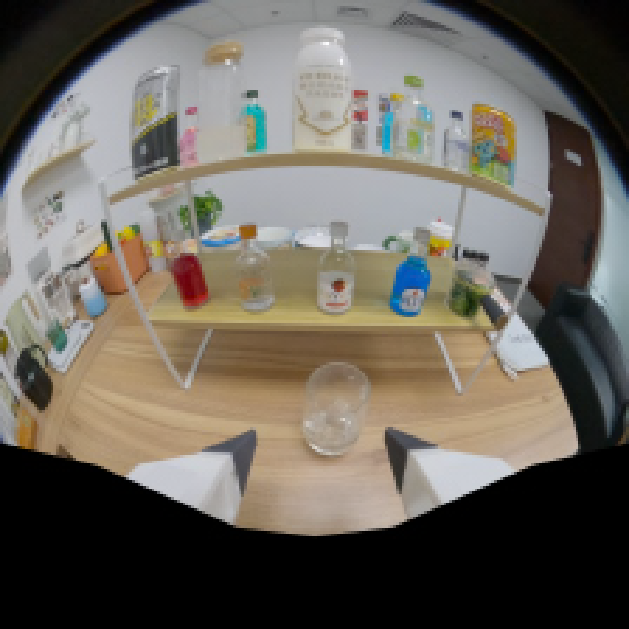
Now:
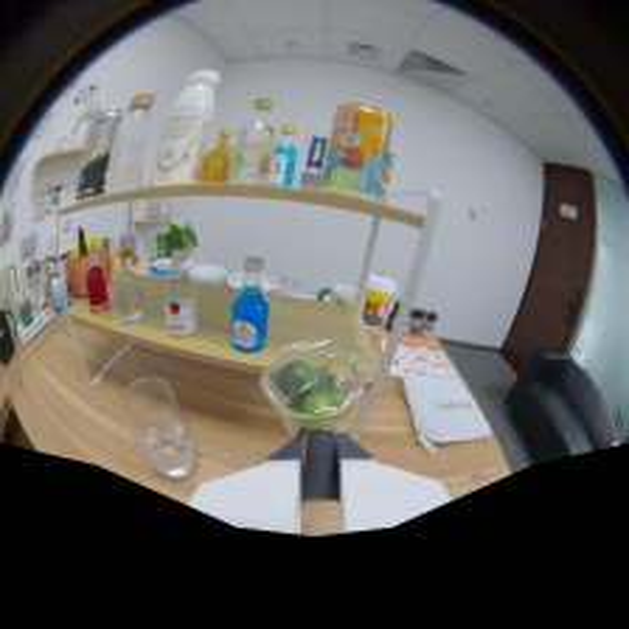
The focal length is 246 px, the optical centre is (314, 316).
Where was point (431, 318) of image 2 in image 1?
[482, 258]
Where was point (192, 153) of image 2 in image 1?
[349, 117]
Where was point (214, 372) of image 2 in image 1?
[321, 336]
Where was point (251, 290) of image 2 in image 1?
[416, 258]
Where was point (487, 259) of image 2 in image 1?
hidden
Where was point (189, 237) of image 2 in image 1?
[213, 203]
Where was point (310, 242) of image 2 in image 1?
[333, 188]
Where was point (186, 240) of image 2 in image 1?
[211, 206]
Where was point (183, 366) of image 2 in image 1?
[287, 337]
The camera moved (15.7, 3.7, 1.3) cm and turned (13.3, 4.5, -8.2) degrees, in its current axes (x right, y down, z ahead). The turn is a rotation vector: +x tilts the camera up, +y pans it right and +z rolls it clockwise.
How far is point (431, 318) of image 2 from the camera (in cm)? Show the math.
Match in image 1: (482, 258)
Lens distortion: too large to triangulate
Depth by eye: about 70.1 cm
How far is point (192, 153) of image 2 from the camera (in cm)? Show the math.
Match in image 1: (349, 117)
Lens distortion: too large to triangulate
Depth by eye: about 17.6 cm
